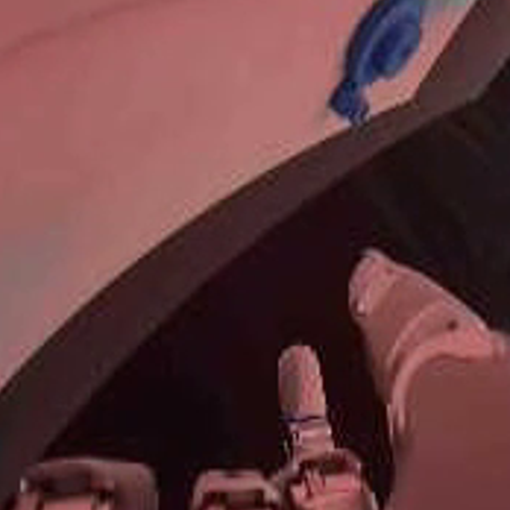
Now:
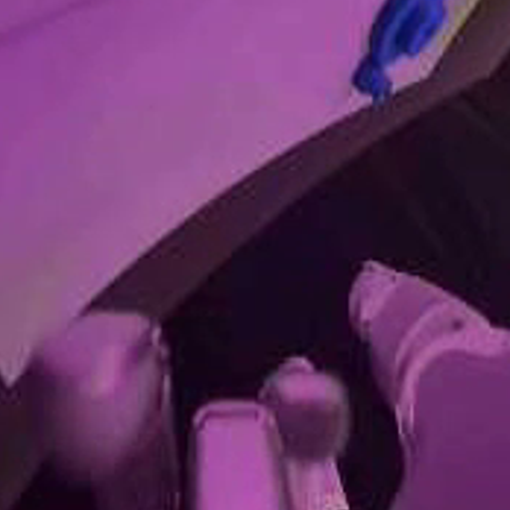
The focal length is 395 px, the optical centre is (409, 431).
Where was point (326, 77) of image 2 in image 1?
[301, 100]
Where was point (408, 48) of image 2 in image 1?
[386, 70]
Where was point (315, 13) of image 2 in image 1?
[284, 38]
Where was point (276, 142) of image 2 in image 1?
[252, 166]
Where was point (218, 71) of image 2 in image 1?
[186, 98]
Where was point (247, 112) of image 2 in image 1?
[220, 138]
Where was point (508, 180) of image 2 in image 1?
[497, 202]
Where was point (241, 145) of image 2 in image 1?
[215, 169]
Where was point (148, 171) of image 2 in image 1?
[119, 197]
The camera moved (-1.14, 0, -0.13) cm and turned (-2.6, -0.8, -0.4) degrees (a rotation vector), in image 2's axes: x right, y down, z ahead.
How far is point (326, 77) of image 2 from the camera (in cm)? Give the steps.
Same point in image 1: (301, 100)
Lens distortion: too large to triangulate
Estimated depth: about 18.9 cm
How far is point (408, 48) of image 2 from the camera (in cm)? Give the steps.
Same point in image 1: (386, 70)
Lens distortion: too large to triangulate
Estimated depth: about 19.5 cm
